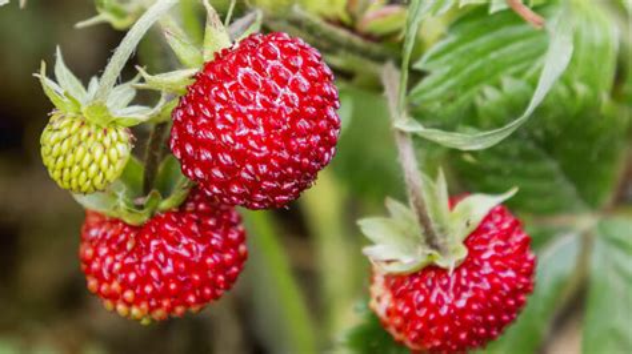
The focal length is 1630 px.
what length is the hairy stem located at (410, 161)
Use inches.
0.6
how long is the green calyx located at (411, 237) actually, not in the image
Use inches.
0.5
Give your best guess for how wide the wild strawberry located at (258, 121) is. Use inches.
0.5
